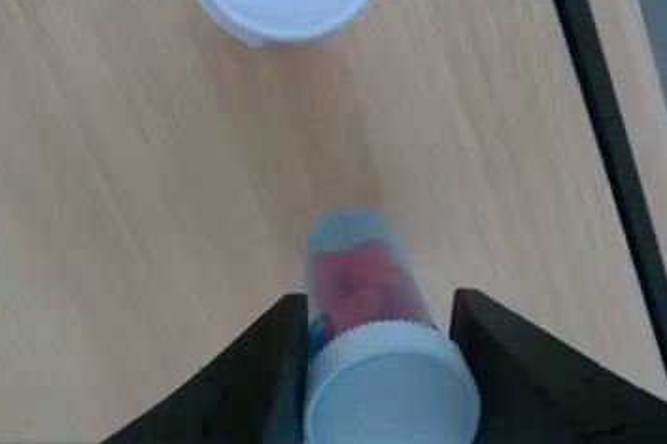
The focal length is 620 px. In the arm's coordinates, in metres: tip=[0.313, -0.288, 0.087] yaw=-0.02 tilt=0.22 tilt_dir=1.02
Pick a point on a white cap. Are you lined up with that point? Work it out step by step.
White cap: at (393, 397)
Where the gripper would land: (375, 316)
Error right in the picture ≈ -0.003 m
Error up in the picture ≈ -0.003 m
Picture right, in the arm's axes = (cos(yaw), sin(yaw)) = (cos(-0.02), sin(-0.02)) = (1.000, -0.020)
Picture up, in the arm's axes = (-sin(yaw), cos(yaw)) = (0.020, 1.000)
Move = error right · picture right + error up · picture up = -0.003 · (1.000, -0.020) + (-0.003) · (0.020, 1.000) = (-0.003, -0.003) m
Target = tip + move = (0.313, -0.288) + (-0.003, -0.003) = (0.310, -0.291) m
Length of the move = √((-0.003)² + (-0.003)²) = 0.004 m
Lined up (within 0.02 m)? 0.004 < 0.02, so yes
